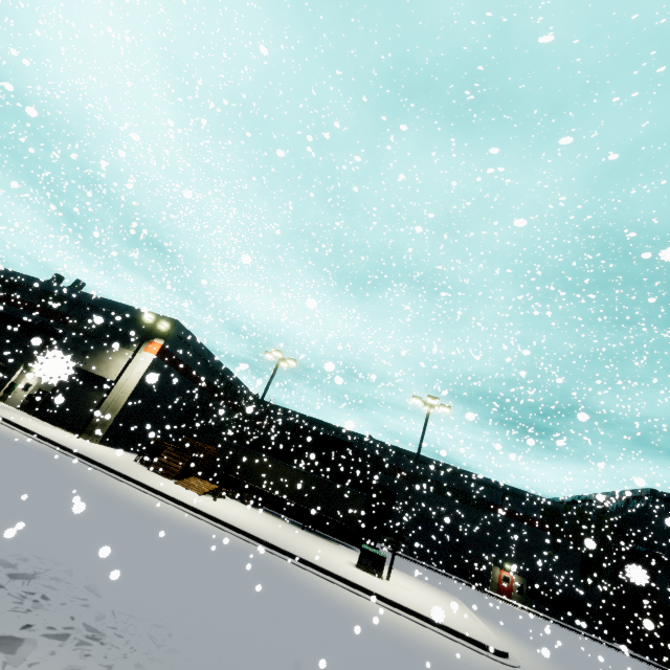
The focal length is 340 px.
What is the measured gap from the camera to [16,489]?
951 centimetres

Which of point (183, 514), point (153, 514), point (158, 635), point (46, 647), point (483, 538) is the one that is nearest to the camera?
point (46, 647)

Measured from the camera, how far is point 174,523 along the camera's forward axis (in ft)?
41.4

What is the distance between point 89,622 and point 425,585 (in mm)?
21214

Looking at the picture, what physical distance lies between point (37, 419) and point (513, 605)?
4451 centimetres

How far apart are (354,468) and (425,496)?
1172 centimetres

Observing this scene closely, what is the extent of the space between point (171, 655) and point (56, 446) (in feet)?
58.8

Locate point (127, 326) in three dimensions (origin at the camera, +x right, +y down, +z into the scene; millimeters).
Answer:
(-18241, -781, 29406)

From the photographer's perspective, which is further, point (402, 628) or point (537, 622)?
point (537, 622)

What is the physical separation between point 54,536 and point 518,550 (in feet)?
142

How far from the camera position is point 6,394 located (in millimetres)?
27531

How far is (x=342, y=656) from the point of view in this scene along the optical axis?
7402 millimetres

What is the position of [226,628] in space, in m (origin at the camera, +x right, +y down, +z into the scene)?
(-2.13, 5.77, 6.58)

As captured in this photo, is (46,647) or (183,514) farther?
(183,514)

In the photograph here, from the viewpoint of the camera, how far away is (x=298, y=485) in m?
5.93

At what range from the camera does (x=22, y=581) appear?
5453 mm

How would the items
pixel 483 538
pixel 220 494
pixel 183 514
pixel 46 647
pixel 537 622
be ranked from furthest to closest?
pixel 483 538 → pixel 537 622 → pixel 220 494 → pixel 183 514 → pixel 46 647

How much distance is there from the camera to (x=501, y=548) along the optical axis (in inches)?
1444

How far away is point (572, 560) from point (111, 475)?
44.2 meters

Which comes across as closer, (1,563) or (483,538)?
(1,563)

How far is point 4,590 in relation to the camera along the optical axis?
16.6 ft

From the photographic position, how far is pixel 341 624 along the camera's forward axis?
9328mm

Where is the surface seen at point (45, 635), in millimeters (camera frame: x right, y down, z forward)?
(-3878, 4032, 4488)
